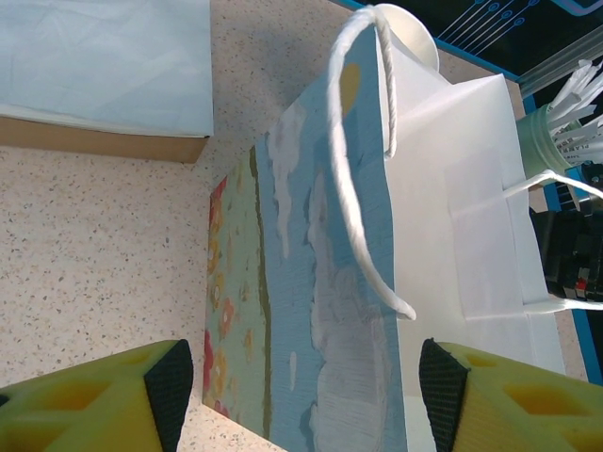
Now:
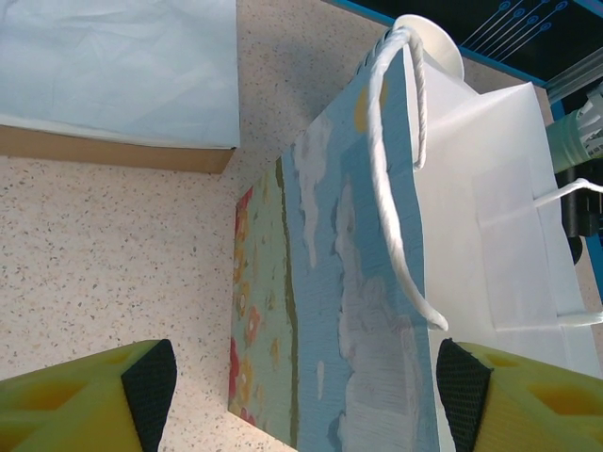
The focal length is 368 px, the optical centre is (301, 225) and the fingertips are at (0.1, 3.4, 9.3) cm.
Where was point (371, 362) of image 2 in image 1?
[342, 352]
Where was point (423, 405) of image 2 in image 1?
[391, 394]
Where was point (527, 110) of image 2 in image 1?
[498, 102]
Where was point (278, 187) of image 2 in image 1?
[252, 177]
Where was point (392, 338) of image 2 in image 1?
[362, 328]
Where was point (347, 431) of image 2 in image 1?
[318, 422]
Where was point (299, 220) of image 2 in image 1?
[272, 210]
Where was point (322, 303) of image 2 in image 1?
[295, 294]
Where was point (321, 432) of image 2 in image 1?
[293, 423]
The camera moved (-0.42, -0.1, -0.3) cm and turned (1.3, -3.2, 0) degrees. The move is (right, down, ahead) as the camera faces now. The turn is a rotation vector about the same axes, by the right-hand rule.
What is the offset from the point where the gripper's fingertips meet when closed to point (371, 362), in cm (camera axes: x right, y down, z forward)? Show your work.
Match in image 1: (342, 352)
Lens distortion: small
Without the rotation = (342, 352) rotated by (-1.3, 3.2, 0) degrees = (363, 362)
Parallax in x = 363 - 371 = -8 px, too small to triangulate
Depth: about 16.4 cm
Right of the camera = (x - centre x) * depth / focal length = (371 - 301) * 16.4 / 368 = 3.1 cm
Down from the camera = (y - centre y) * depth / focal length = (362 - 225) * 16.4 / 368 = 6.1 cm
Offset = (right, down, depth) - fingertips = (3.1, 6.1, 16.4) - (0.1, 3.4, 9.3) = (3.0, 2.7, 7.1) cm
Between the fingers? no
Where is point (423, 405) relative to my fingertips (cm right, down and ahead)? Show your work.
Match in image 1: (391, 394)
Lens distortion: small
Without the rotation = (391, 394) rotated by (-1.3, 3.2, 0) degrees = (414, 407)
Parallax in x = 414 - 423 = -9 px, too small to triangulate
Depth: about 13.3 cm
Right of the camera = (x - centre x) * depth / focal length = (423 - 301) * 13.3 / 368 = 4.4 cm
Down from the camera = (y - centre y) * depth / focal length = (405 - 225) * 13.3 / 368 = 6.5 cm
Offset = (right, down, depth) - fingertips = (4.4, 6.5, 13.3) - (0.1, 3.4, 9.3) = (4.3, 3.1, 4.0) cm
Between the fingers? no
